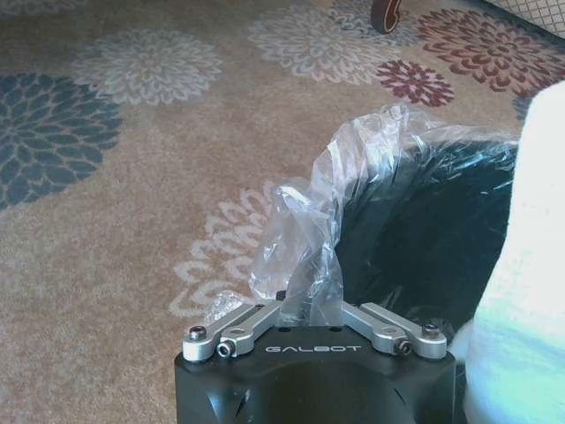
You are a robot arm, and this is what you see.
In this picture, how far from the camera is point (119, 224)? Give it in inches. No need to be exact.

It's roughly 22 inches from the lens.

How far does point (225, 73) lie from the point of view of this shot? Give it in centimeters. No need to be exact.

Point (225, 73) sits about 84 centimeters away.

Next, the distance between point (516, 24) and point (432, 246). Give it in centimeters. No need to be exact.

Just about 149 centimeters.

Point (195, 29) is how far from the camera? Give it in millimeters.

The depth is 949 millimeters.

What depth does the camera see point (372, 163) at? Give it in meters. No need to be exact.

Maybe 0.19 meters.

